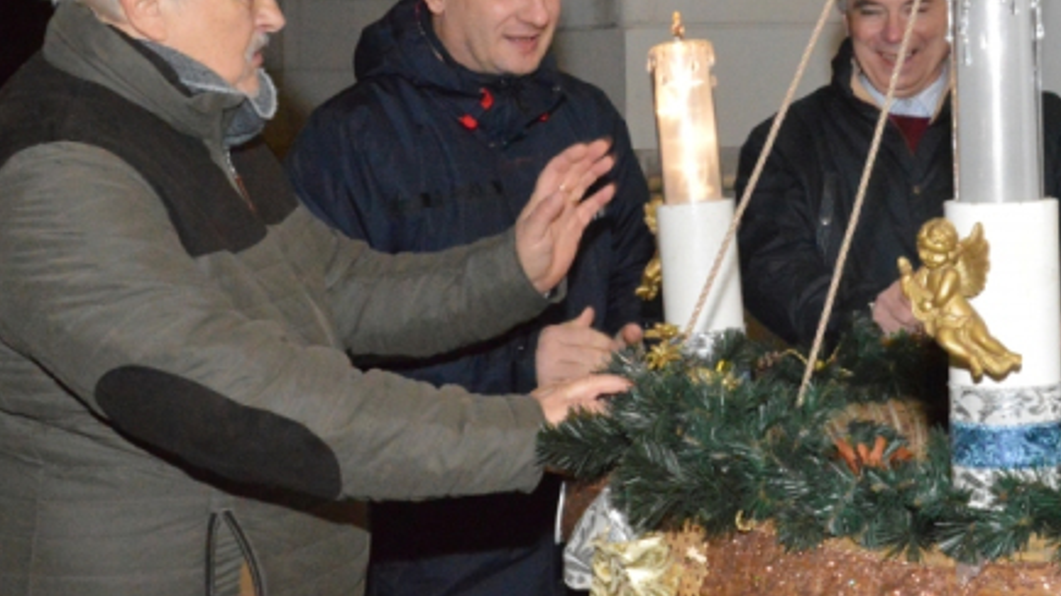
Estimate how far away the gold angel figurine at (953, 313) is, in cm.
168.7
